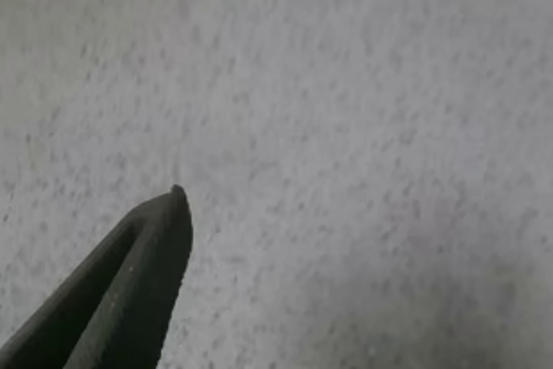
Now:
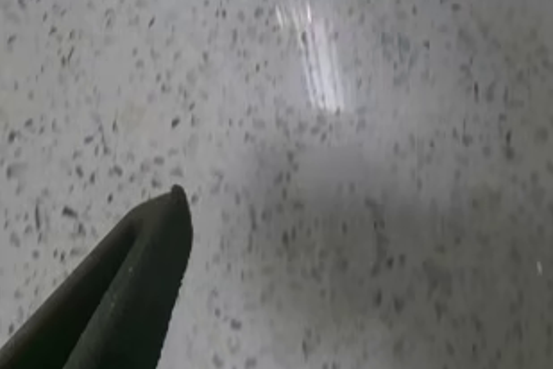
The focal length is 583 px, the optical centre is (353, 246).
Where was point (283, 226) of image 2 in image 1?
[320, 38]
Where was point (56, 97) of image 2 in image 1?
out of view
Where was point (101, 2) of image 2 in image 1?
out of view
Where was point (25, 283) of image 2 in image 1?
[189, 61]
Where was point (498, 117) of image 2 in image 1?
out of view
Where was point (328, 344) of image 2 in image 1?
[343, 84]
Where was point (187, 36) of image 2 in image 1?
out of view
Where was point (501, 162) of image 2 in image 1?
[423, 14]
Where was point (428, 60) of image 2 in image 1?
out of view
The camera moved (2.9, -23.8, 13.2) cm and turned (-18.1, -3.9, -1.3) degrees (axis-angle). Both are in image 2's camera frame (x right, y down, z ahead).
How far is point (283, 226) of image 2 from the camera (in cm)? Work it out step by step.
Match in image 1: (320, 38)
Lens distortion: small
Without the rotation = (320, 38) rotated by (18.1, 3.9, 1.3) degrees = (366, -205)
Shift in y = -205 - 226 = -431 px
Pixels from centre = -205 - 246 = -451 px
Depth = (focal length * move down - pixels from centre * move ahead) / shift = (583 * (-23.8) - (-451) * 13.2) / (-431) = (-13875.4 - (-5953.2)) / (-431) = -7922.2 / (-431) = 18.4 cm
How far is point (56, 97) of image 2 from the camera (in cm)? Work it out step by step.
Match in image 1: out of view, so can't triangulate
Estimated depth ~ 18.9 cm
